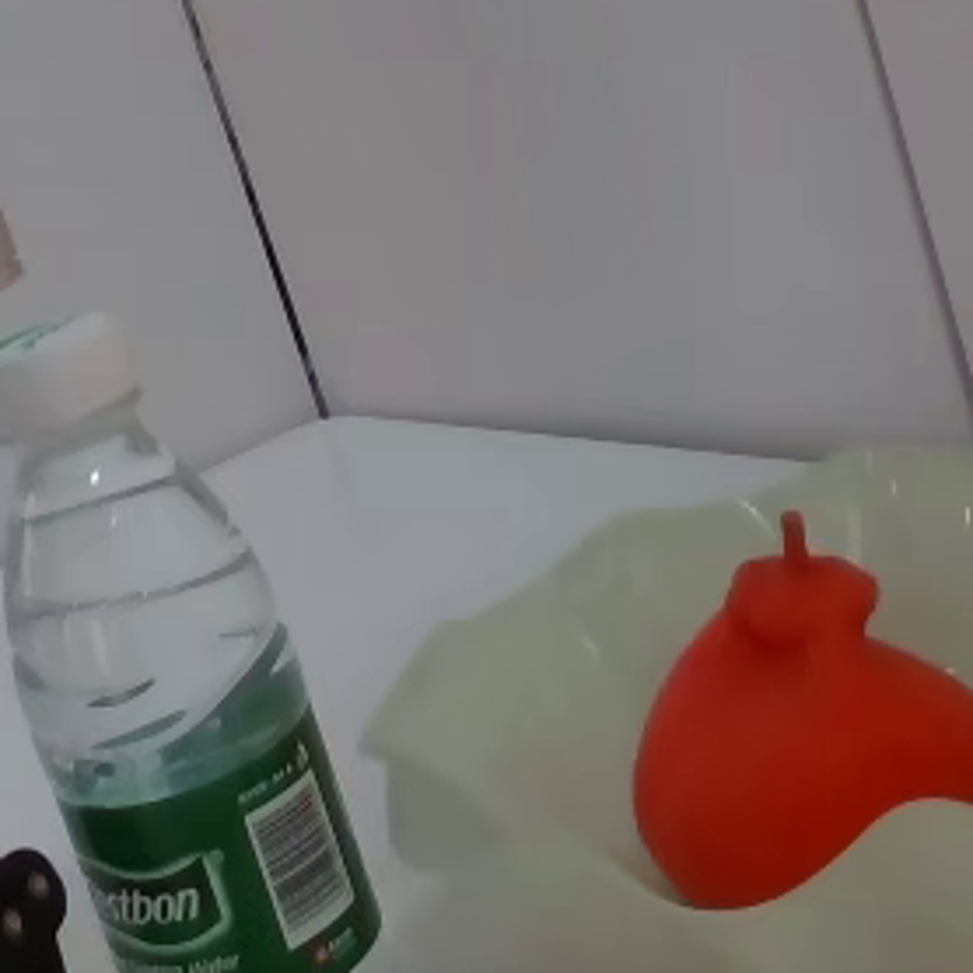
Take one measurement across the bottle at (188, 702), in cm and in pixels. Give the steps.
True span ≈ 5.9 cm
Opposite edges: (40, 753), (299, 666)
Apparent span = sqrt((299 - 40)^2 + (753 - 666)^2) = 273 px
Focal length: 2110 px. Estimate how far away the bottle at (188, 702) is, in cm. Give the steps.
Distance = focal length * true span / apparent span = 2110 * 5.9 / 273 = 45.6 cm
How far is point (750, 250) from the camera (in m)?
0.763
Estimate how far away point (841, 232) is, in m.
0.723
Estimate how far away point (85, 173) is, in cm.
99.4
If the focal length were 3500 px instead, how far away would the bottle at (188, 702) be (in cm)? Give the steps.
Distance = focal length * true span / apparent span = 3500 * 5.9 / 273 = 75.6 cm
